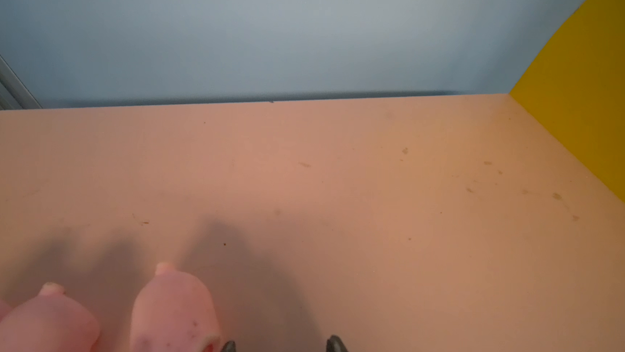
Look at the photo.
Q1. Exercise: find the lateral displacement from the fingertips to the small pink soft-plastic pig seen at (184, 351). Answer in centimeters.
A1. 3.1 left

